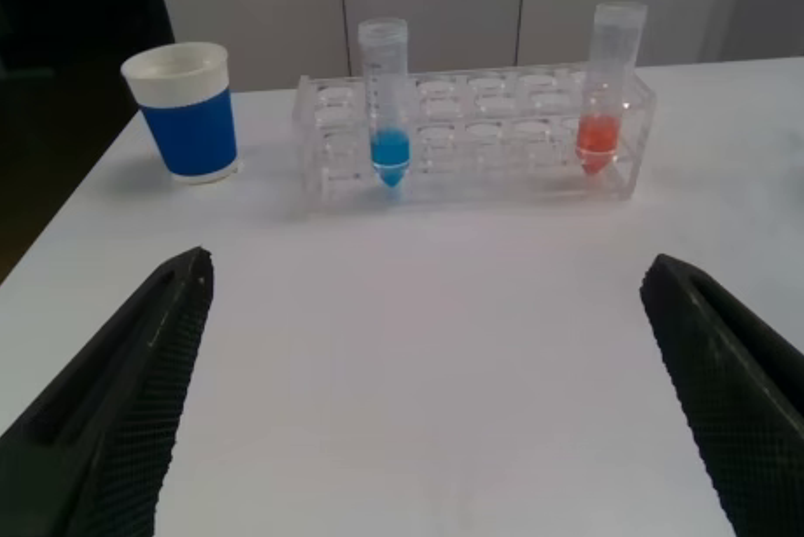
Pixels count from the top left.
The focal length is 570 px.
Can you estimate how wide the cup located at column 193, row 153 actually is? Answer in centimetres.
6.3
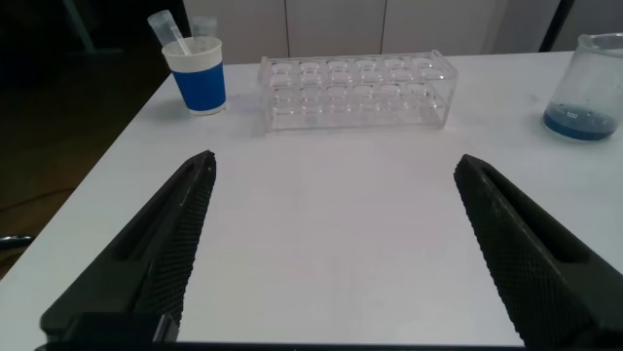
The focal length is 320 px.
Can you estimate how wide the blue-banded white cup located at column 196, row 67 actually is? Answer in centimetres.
6.2
